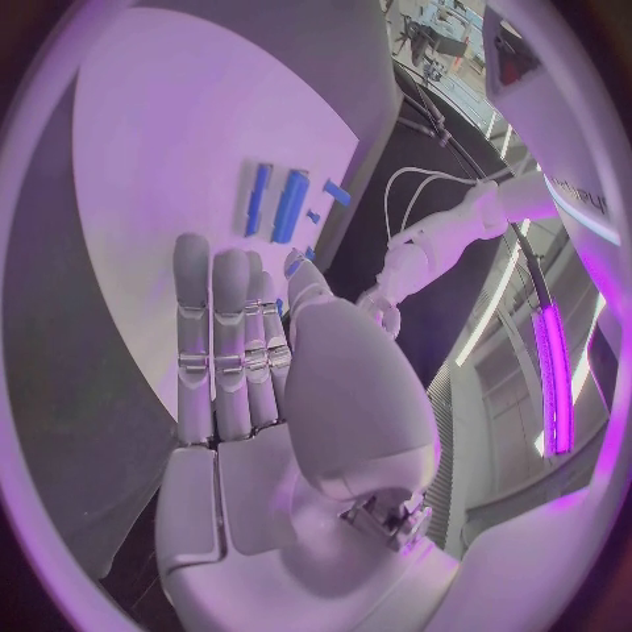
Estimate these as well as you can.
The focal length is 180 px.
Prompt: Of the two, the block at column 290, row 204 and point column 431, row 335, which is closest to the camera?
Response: The block at column 290, row 204.

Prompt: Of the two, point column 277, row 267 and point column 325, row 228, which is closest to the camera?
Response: Point column 277, row 267.

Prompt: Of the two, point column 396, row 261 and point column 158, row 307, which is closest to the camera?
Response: Point column 158, row 307.

